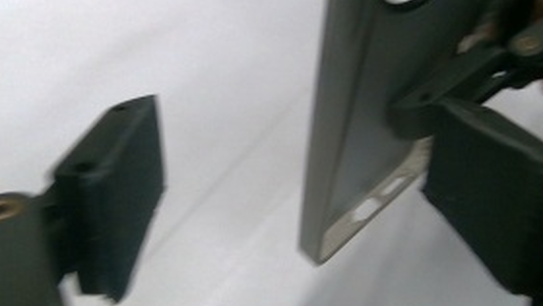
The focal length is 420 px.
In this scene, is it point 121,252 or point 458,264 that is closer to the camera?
point 121,252

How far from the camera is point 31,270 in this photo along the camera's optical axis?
0.210ft

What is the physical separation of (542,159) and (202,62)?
0.262 metres

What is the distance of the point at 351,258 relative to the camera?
25.1 cm

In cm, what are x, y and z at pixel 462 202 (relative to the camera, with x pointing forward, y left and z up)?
(9.7, -4.4, -1.1)

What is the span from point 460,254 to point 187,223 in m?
0.179

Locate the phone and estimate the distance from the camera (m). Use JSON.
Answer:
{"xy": [357, 105], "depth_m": 0.138}

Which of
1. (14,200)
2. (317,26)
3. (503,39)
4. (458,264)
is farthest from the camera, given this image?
(317,26)

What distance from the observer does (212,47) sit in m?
0.324

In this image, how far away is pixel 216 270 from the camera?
222mm

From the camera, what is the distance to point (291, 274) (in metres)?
0.233

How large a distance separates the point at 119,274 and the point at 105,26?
0.263m

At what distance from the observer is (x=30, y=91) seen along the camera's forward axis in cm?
25.3

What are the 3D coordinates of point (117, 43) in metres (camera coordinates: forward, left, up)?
(0.297, 0.109, 0.077)

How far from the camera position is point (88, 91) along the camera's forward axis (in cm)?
26.6

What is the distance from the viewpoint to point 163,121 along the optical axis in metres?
0.270

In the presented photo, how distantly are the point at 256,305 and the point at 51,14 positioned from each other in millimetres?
243

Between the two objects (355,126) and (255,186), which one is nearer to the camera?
(355,126)
